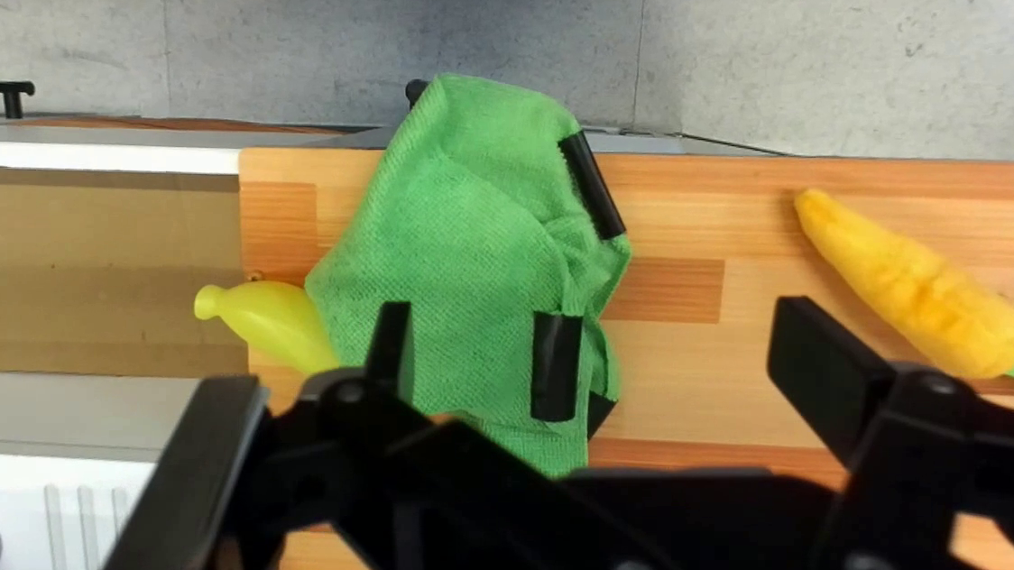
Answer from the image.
- Would the yellow banana-like toy at x=276, y=323 get closer to the centre if the camera's view shifted left? Format: JSON
- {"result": "yes"}
- To give the yellow banana-like toy at x=276, y=323 more sideways clearance from the yellow carrot toy at x=917, y=286, which way should the yellow banana-like toy at x=276, y=323 be slid in the image, right or left? Format: JSON
- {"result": "left"}
